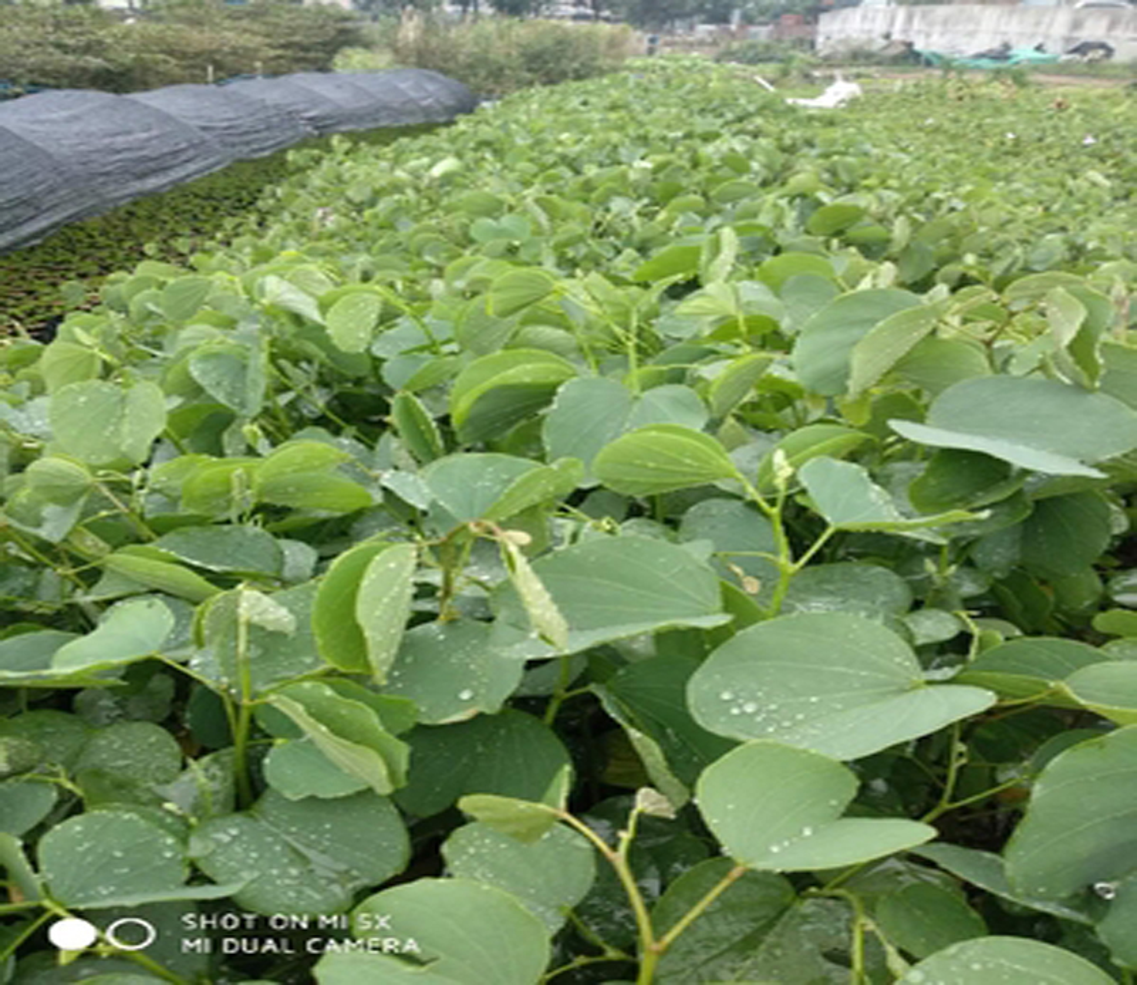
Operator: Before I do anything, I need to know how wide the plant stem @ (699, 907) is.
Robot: 0.3 centimeters
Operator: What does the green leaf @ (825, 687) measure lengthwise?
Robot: 9.7 centimeters
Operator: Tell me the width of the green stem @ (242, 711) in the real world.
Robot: 0.4 centimeters
